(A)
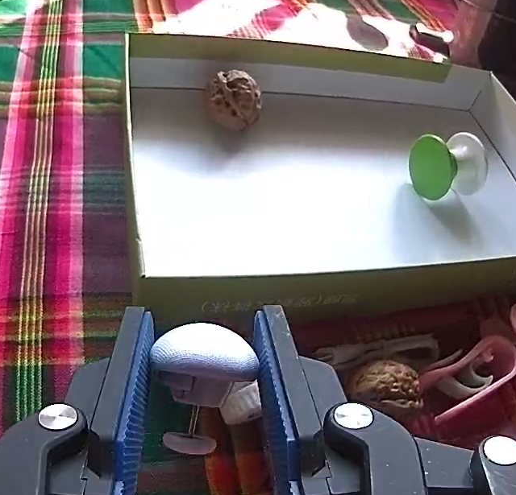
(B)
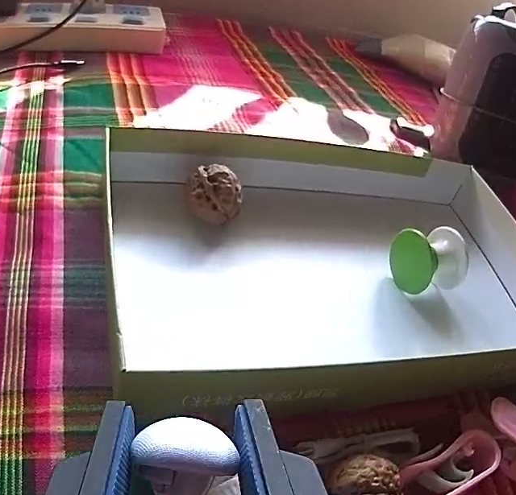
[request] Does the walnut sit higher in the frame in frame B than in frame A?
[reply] no
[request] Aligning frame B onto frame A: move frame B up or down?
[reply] up
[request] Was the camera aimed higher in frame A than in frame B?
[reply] no
